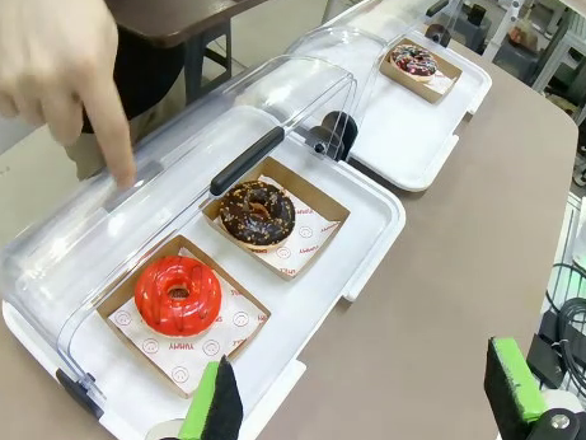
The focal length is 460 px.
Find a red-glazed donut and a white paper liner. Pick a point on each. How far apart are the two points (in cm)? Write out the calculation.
Red-glazed donut: at (177, 293), depth: about 49.1 cm
White paper liner: at (181, 356), depth: about 45.9 cm
Gap across the image: about 6.4 cm
Depth gap = 49.1 - 45.9 = 3.2 cm
Total distance = sqrt(gap across the image^2 + depth gap^2) = sqrt(6.4^2 + 3.2^2) = 7.2 cm
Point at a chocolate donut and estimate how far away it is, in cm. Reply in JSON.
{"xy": [257, 211], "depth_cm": 59.1}
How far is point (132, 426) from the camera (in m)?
0.394
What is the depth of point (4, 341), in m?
0.408
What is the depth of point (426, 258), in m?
0.709
